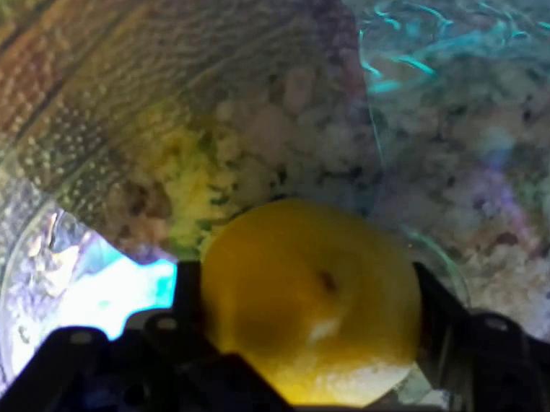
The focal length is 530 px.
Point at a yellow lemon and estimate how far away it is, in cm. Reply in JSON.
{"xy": [302, 241], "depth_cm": 13.9}
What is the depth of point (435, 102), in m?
0.17
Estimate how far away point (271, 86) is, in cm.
17.0
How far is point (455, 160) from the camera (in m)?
0.18
